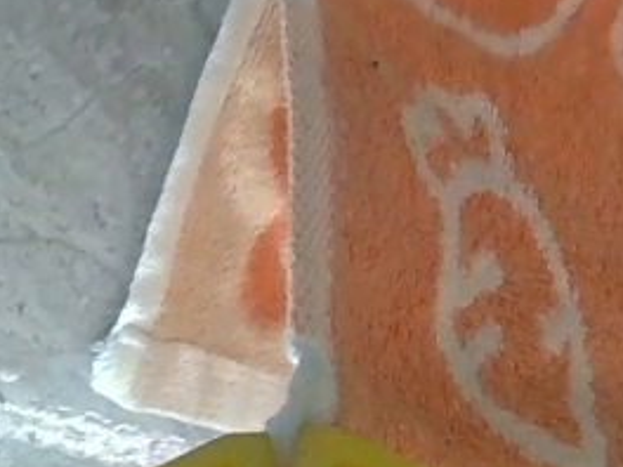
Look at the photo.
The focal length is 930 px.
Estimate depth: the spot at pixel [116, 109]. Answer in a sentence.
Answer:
The camera is 16.6 centimetres from the spot at pixel [116, 109].
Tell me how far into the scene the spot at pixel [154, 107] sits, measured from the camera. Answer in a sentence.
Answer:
It's about 16.8 centimetres away.
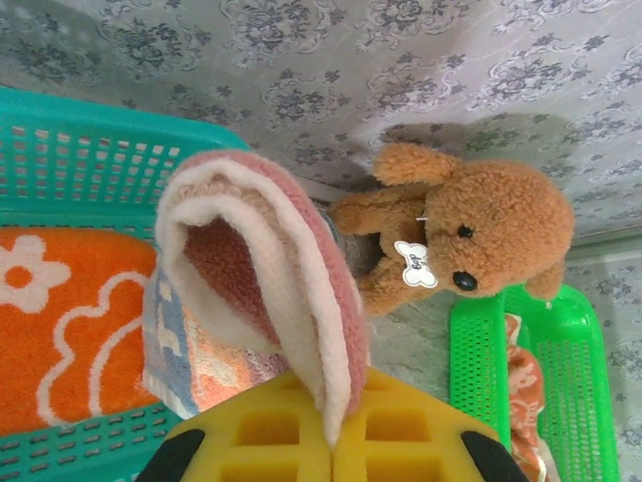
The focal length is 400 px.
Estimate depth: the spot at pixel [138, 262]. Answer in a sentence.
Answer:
The camera is 28.6 centimetres from the spot at pixel [138, 262].
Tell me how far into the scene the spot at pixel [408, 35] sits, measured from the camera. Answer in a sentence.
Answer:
It's about 25.1 centimetres away.
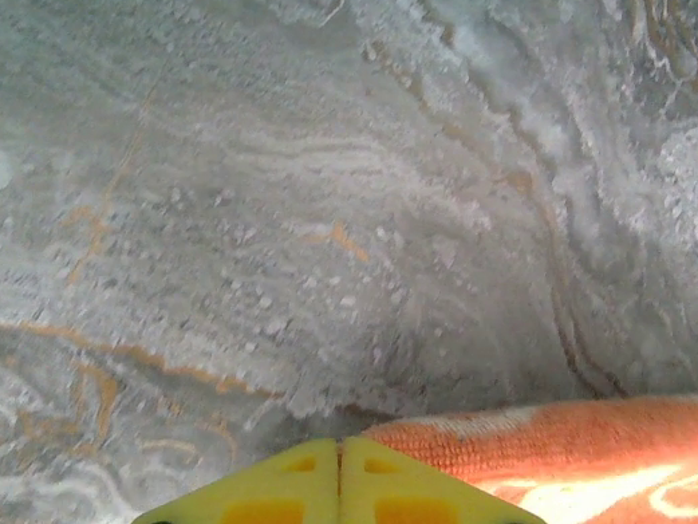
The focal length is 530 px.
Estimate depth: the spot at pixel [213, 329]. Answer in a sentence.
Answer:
The camera is 14.5 centimetres from the spot at pixel [213, 329].
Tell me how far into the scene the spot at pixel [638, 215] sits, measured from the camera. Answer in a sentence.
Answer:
It's about 18.6 centimetres away.
